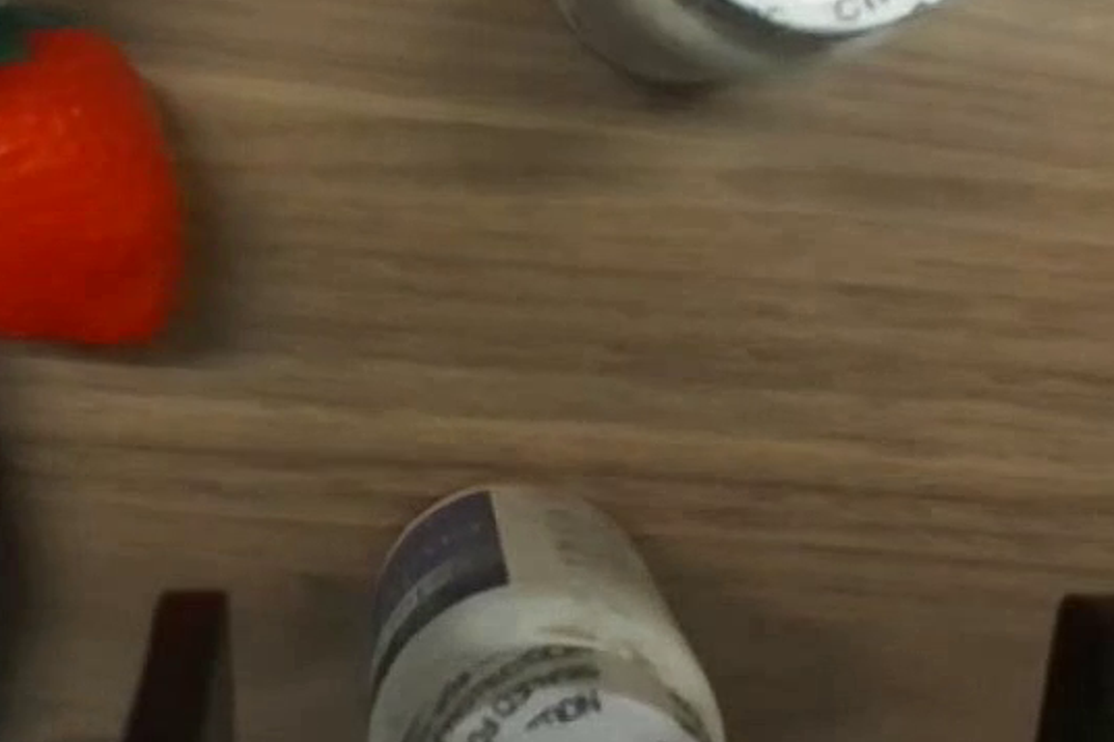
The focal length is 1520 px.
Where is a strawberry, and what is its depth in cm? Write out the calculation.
Position in the image: (13, 175)
Edges: (18, 11), (18, 336)
Span in pixels = 336 - 11 = 325 px
True span ≈ 4.5 cm
Distance = focal length · true span / span in pixels = 1520 · 4.5 / 325 = 21.0 cm
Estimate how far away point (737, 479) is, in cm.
25.2
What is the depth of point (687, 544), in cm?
25.4
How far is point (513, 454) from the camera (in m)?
0.25
